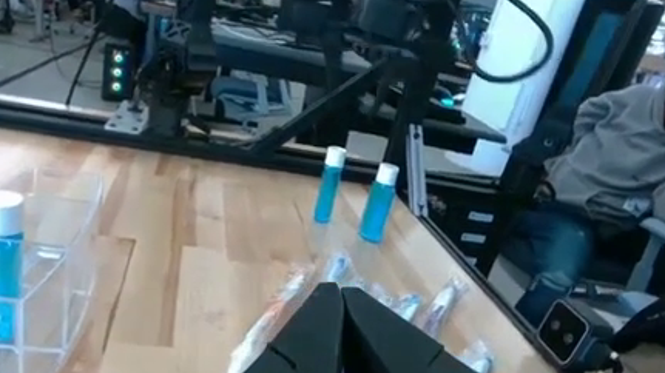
What depth would a depth sensor at the camera report for the surface at 472,295 (cm)? -> 52 cm
What depth would a depth sensor at the camera report for the surface at 57,117 (cm)? -> 70 cm
What depth would a depth sensor at the camera report for the surface at 398,247 (cm)? -> 60 cm
What depth would a depth sensor at the camera report for the surface at 229,372 (cm)? -> 32 cm
